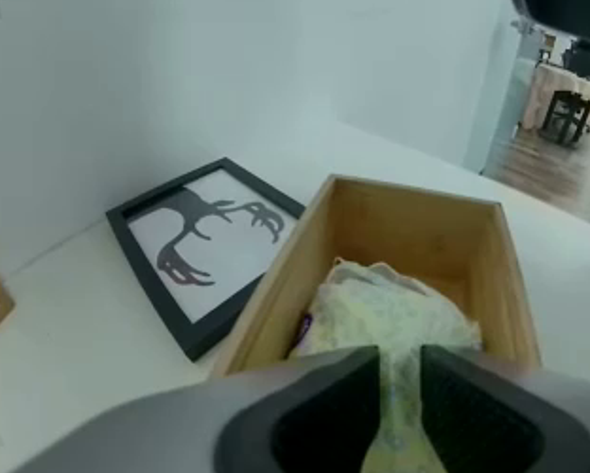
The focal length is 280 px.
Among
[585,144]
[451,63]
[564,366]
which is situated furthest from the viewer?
[585,144]

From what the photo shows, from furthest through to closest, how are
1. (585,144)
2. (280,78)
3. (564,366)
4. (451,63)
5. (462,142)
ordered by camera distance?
1. (585,144)
2. (462,142)
3. (451,63)
4. (280,78)
5. (564,366)

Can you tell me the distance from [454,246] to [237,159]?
291 mm

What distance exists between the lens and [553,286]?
0.612 ft

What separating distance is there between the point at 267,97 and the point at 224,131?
73 mm

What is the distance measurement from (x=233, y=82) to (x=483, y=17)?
2.695 feet

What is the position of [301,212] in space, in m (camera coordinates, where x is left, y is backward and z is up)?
(-0.006, -0.276, 0.022)

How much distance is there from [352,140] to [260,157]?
0.13 meters

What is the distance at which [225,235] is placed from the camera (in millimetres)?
272

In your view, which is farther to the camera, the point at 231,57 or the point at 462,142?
the point at 462,142

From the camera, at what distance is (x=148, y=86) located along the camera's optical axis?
26.7cm

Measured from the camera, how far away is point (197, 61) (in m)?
0.28

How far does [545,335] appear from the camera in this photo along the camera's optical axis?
0.527ft

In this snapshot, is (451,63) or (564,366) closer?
(564,366)

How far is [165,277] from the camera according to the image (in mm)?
246

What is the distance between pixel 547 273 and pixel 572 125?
139.14 inches

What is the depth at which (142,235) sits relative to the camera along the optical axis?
0.925 feet

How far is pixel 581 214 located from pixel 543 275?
193.0 centimetres

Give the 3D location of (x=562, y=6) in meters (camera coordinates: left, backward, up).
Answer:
(-0.116, -0.068, 0.111)

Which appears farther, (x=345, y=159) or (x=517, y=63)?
(x=517, y=63)

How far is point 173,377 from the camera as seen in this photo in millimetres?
194

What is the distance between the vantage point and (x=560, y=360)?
0.474 ft

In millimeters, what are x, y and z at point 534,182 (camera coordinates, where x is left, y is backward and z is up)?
(-1680, -1527, 376)
